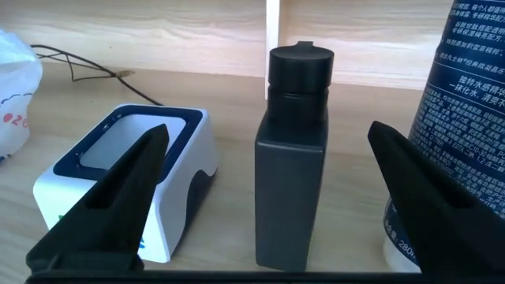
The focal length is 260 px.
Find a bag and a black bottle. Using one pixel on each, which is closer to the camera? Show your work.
Bag: pixel (20, 62), depth ≈ 28.6 cm
Black bottle: pixel (292, 137), depth ≈ 12.2 cm
Compare the depths: 12.2 < 28.6
Closer to the camera: black bottle
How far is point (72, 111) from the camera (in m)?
0.379
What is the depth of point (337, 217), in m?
0.193
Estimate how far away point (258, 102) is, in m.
0.378
